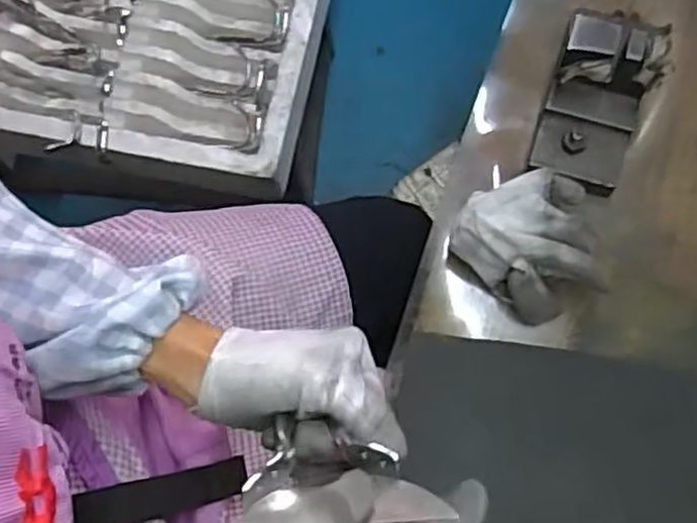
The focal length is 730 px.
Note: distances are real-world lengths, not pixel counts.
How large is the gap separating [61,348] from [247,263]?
24.4 centimetres

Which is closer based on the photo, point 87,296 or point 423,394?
point 87,296

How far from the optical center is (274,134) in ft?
2.61

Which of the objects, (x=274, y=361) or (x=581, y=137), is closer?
(x=274, y=361)

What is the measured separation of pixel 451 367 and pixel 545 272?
0.302ft

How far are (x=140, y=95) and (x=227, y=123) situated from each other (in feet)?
0.33

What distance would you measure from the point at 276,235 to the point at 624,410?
11.85 inches

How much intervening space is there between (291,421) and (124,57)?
60.0 centimetres

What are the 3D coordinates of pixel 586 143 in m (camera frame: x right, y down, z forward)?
(0.165, -0.082, 0.502)

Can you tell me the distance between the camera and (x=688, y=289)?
500 millimetres

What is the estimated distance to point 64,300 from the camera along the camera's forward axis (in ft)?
1.18

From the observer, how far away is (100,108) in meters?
0.81

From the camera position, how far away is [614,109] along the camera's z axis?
1.649 ft

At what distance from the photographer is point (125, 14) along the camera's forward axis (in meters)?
0.85

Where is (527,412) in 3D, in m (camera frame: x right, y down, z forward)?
(0.119, 0.101, 0.484)

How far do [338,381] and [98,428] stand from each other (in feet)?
0.57

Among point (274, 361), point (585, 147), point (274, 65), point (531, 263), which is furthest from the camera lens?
point (274, 65)

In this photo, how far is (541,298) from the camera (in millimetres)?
467

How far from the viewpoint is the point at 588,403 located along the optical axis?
1.592 ft

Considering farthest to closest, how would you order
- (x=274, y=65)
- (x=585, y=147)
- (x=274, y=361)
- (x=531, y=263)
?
(x=274, y=65)
(x=585, y=147)
(x=531, y=263)
(x=274, y=361)

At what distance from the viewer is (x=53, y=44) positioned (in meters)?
0.86

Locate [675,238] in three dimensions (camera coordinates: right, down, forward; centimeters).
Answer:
(23.0, -1.6, 50.9)
